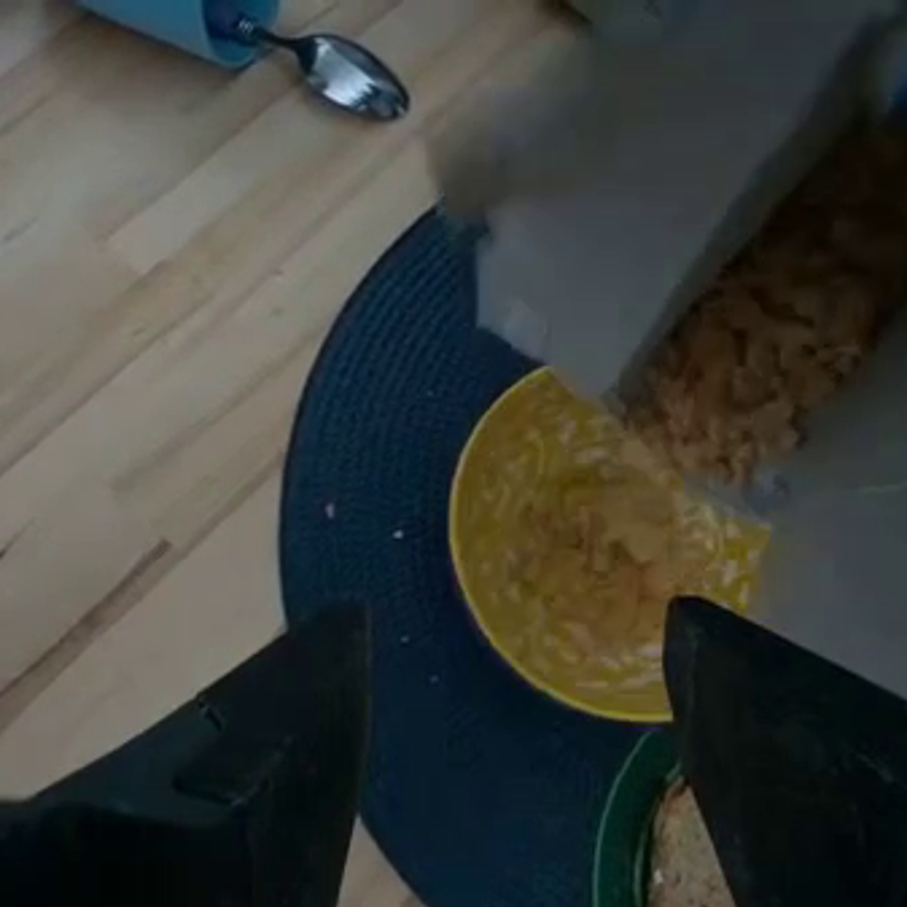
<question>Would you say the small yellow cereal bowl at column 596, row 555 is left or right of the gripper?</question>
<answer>right</answer>
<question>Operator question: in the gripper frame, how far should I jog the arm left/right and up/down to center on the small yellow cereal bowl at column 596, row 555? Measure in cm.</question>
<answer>right: 3.9, then down: 6.9</answer>
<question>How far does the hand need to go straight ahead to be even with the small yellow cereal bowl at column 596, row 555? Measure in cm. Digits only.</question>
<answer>18.2</answer>
